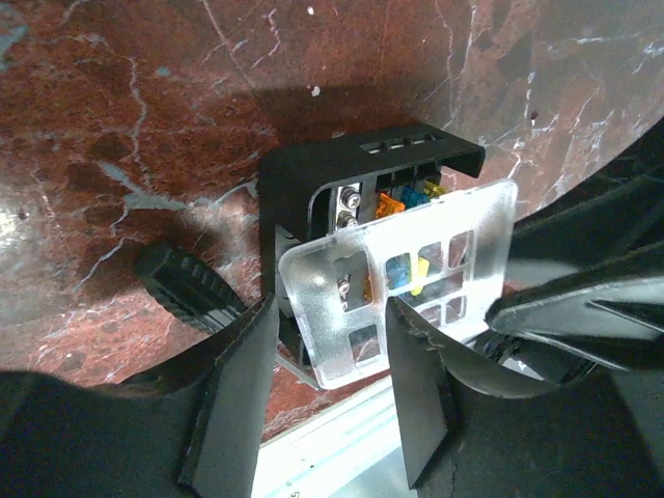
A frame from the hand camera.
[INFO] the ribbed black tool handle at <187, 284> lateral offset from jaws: left by 41 millimetres
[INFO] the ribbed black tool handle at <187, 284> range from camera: 132 millimetres
